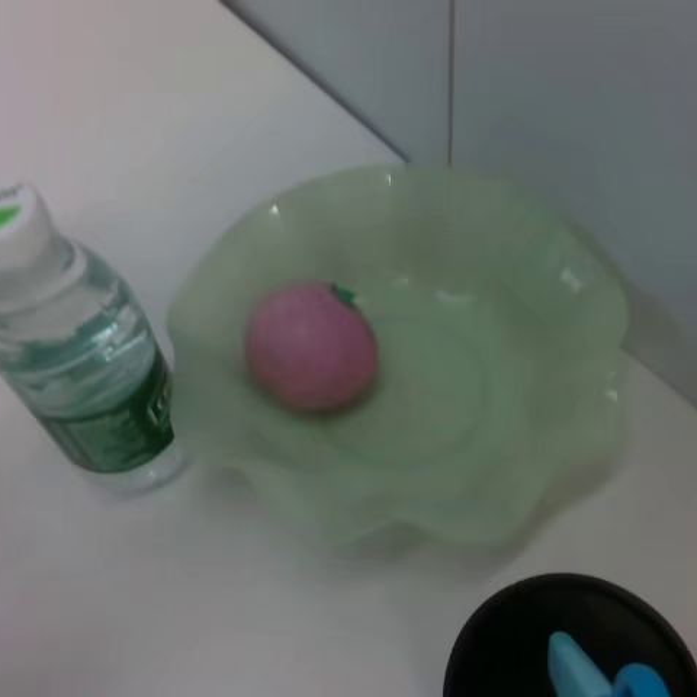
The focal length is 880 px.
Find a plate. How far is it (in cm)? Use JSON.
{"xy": [524, 365], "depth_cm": 46.0}
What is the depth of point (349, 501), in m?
0.41
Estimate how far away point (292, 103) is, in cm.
58.2
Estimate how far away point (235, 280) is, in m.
0.45
